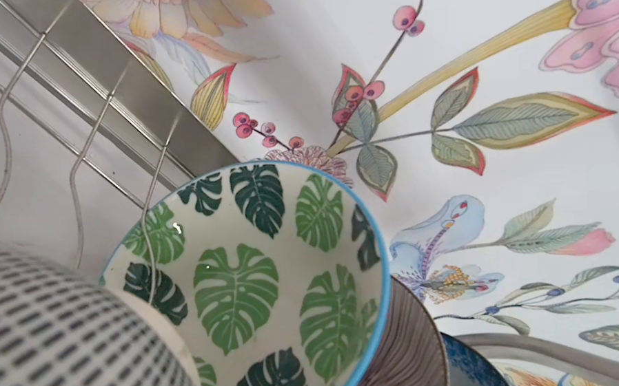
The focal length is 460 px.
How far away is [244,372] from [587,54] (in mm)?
249

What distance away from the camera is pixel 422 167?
0.360 metres

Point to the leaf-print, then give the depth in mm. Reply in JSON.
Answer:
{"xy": [255, 298], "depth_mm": 214}

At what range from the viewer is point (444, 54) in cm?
29.2

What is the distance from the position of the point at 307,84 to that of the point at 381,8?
61mm

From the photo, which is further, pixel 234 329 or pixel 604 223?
pixel 604 223

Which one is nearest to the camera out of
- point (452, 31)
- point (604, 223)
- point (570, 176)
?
point (452, 31)

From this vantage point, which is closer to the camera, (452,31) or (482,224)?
(452,31)

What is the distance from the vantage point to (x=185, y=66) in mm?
286

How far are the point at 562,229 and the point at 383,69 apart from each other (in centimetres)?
20.7

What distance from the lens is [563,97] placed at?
0.315 m

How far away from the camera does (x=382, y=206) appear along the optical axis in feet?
1.287

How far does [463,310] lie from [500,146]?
21.7 cm

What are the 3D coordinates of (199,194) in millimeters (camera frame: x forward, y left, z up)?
(212, 53, -1)

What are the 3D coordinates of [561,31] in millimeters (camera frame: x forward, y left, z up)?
(283, -130, 81)

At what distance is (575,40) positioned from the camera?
0.286 metres

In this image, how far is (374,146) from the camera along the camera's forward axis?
13.55 inches

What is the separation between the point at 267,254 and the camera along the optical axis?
21.8 centimetres
